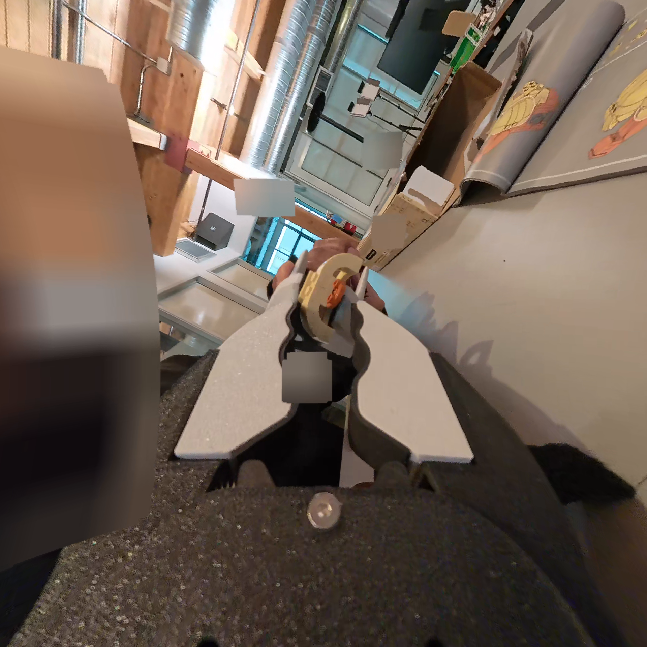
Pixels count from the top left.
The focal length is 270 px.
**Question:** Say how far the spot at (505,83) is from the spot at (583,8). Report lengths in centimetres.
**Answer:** 17.7 centimetres

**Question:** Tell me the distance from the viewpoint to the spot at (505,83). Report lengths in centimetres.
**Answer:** 35.4 centimetres

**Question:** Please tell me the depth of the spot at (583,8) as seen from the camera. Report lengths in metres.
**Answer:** 0.202 metres

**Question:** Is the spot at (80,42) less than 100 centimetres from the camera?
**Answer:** nope

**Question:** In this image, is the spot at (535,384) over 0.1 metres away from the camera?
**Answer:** yep

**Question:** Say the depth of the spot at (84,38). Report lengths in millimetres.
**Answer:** 2107 millimetres

